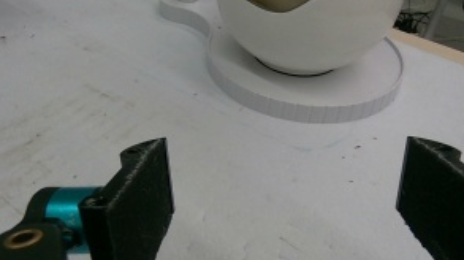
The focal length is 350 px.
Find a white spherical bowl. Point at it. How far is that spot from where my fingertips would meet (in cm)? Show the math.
Where the fingertips would meet: at (284, 198), depth ≈ 11.2 cm
White spherical bowl: at (311, 40), depth ≈ 21.8 cm
Ahead = object depth - fingertip depth = 21.8 - 11.2 = 10.6 cm
Right of the fingertips ≈ 2.5 cm
Down from the fingertips ≈ -9.4 cm
Distance = √(ahead² + right² + down²) = √(10.6² + 2.5² + (-9.4)²) = 14.4 cm
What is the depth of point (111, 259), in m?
0.075
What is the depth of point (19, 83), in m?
0.257
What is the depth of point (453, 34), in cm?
179.4
